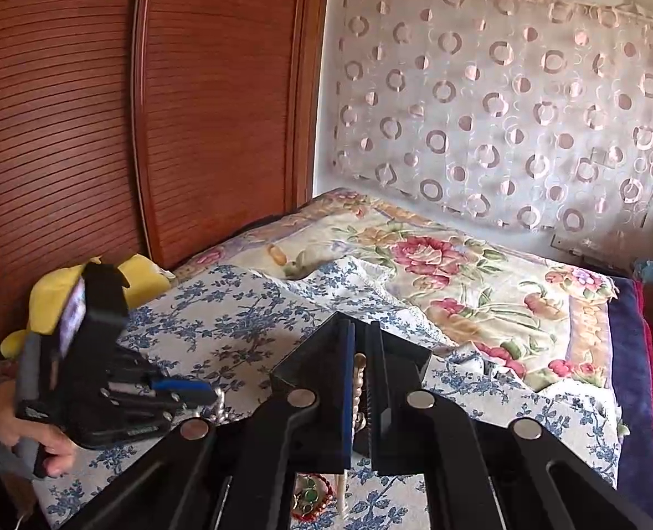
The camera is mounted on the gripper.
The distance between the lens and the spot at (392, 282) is 1.09 metres.
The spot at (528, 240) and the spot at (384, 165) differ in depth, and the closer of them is the spot at (528, 240).
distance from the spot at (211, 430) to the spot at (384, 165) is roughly 2.31 metres
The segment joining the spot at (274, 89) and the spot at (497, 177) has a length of 1.40 metres.
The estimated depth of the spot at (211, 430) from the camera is 0.07 metres.
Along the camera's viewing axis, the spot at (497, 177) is 1.83 metres out.
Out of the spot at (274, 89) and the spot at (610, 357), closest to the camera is the spot at (610, 357).
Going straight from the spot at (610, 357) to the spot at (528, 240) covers 1.30 metres.
